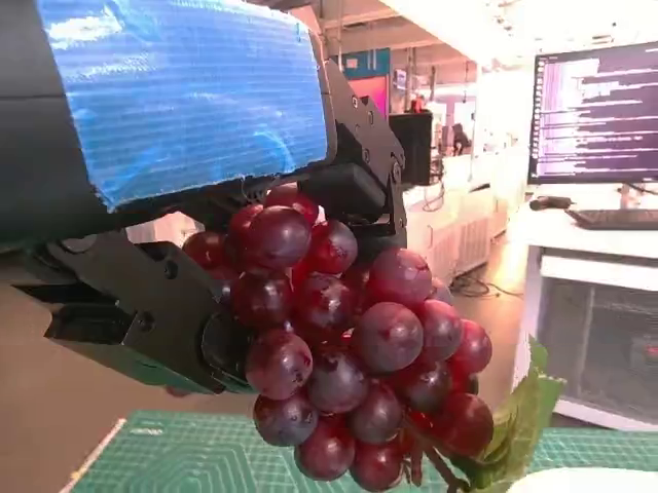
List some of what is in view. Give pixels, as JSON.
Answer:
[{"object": "green leaf", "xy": [519, 421]}, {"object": "grapes", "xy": [350, 359]}]

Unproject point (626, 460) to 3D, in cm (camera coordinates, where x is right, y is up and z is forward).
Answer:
(27.0, -19.1, 36.1)

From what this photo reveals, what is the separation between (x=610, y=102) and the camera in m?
1.22

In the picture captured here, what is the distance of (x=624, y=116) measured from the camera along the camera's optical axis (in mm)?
1208

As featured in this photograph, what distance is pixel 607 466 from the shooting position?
1.163ft

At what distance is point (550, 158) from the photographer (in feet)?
4.35

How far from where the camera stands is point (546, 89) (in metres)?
1.29

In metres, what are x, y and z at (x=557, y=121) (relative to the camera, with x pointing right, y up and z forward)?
(0.743, 0.412, 1.290)

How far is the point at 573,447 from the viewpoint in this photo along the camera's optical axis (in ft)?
1.24

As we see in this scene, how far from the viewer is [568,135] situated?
1.29 metres

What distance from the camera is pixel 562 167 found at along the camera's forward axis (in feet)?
4.33
